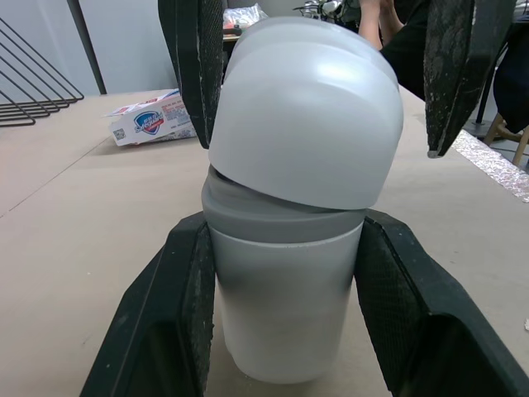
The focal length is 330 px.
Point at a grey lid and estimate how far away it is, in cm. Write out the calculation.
Location: (245, 214)
Opposite edges: (202, 196), (339, 235)
Span in the image = √((339 − 202)² + (235 − 196)²) = 142 px
True span ≈ 3.5 cm
Distance = focal length × true span / span in the image = 330 × 3.5 / 142 = 8.1 cm
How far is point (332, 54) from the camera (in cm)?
7.1
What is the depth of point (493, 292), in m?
0.142
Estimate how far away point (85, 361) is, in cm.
12.7
